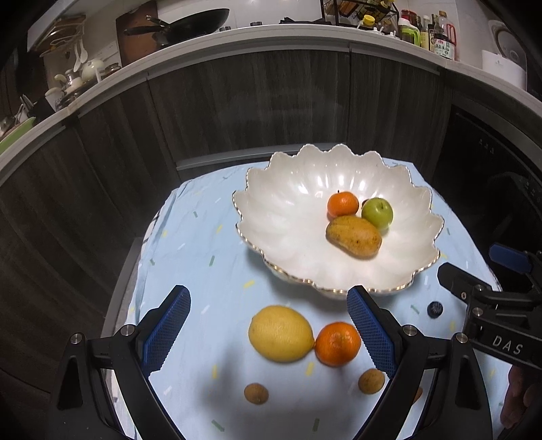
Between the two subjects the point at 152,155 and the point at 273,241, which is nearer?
the point at 273,241

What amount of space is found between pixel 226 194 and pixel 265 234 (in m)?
0.15

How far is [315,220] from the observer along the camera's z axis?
31.0 centimetres

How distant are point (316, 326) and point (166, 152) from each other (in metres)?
0.67

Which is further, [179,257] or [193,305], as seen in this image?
[179,257]

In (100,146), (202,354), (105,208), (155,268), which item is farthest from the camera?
(105,208)

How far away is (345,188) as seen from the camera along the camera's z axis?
0.34 m

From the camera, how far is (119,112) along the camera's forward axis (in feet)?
1.53

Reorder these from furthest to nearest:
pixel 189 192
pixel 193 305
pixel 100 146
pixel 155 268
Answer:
pixel 100 146 → pixel 189 192 → pixel 155 268 → pixel 193 305

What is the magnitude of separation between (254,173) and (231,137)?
1.185 feet

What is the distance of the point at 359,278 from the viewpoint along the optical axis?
23.0 cm

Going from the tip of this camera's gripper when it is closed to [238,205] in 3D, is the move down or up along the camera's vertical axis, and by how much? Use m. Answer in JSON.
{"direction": "up", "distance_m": 0.067}

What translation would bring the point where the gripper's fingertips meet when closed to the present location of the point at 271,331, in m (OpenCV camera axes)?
(0.002, 0.051, 0.032)

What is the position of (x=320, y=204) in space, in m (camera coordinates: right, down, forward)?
(0.086, -0.043, 0.332)

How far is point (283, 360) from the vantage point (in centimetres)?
16.2

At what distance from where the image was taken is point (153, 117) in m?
0.51

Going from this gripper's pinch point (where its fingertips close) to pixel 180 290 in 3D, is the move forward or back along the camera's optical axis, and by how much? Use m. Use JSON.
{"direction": "back", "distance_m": 0.034}

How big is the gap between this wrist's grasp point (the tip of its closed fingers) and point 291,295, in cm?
11.6

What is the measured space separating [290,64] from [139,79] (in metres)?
0.44

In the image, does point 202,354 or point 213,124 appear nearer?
point 202,354

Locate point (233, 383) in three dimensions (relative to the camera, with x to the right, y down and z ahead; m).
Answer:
(-0.035, 0.155, 0.166)

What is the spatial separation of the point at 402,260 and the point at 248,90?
1.814ft

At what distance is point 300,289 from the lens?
240 mm

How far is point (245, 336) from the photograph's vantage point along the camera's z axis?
0.668 ft

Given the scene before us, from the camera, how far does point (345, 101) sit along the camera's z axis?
0.50 metres

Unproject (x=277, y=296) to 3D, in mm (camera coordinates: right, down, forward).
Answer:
(10, 77, 236)

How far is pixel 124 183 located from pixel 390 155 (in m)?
1.02
